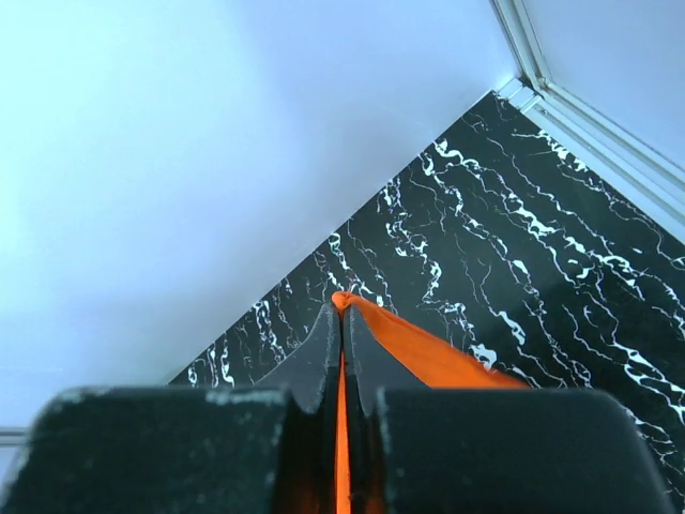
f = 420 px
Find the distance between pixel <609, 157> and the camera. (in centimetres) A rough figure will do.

54 centimetres

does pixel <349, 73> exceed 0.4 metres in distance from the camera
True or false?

true

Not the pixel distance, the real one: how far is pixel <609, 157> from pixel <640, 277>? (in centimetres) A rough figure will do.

17 centimetres

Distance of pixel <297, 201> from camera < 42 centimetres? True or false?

false

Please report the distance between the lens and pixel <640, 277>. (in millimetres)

478 millimetres

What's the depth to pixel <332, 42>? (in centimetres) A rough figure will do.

54 centimetres

